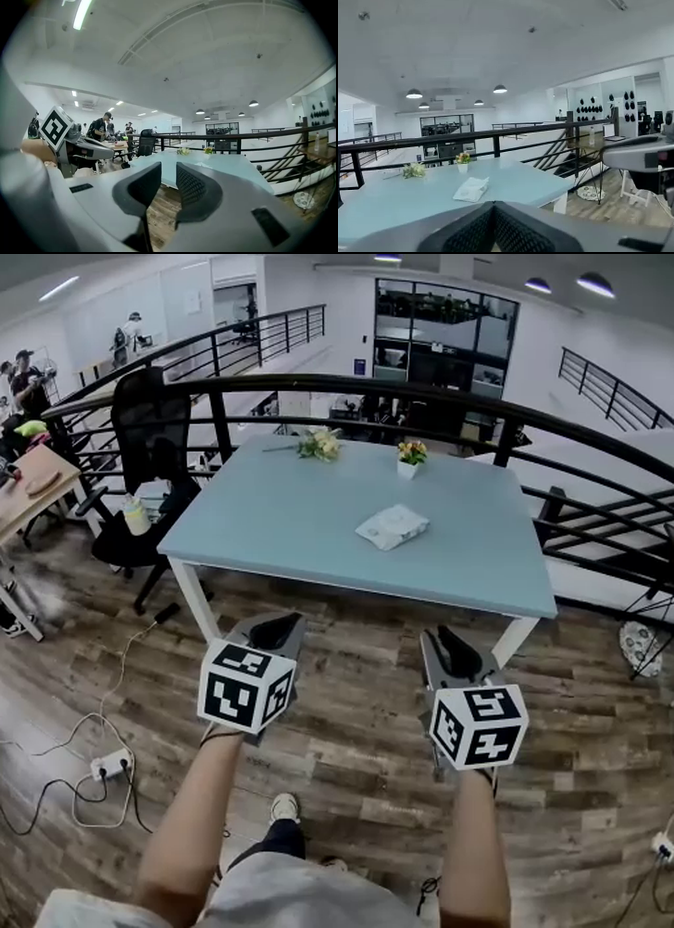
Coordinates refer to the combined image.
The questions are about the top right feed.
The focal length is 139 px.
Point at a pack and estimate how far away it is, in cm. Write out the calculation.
Pixel: (472, 188)
Edges: (460, 186), (486, 190)
Size in pixels = sqrt((486 - 460)^2 + (190 - 186)^2) = 26 px
Real size: about 12.3 cm
Distance = focal length * real size / size in pixels = 139 * 12.3 / 26 = 65.8 cm
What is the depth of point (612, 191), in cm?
154.5
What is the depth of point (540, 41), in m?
3.551
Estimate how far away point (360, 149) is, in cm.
97.4
